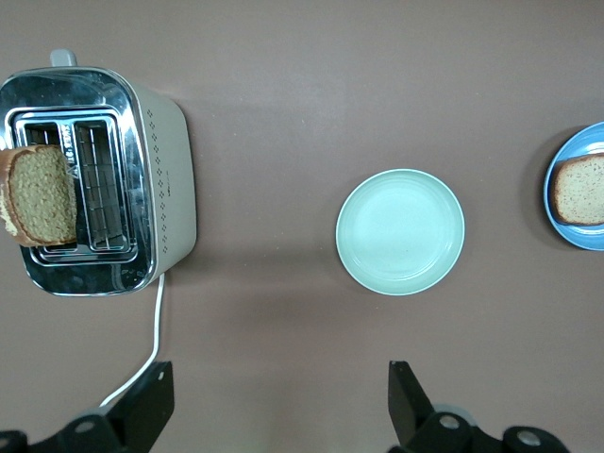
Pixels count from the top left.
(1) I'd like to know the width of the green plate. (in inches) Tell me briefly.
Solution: Close to 7.8 inches.
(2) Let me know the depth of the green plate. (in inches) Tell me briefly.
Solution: Around 22.7 inches.
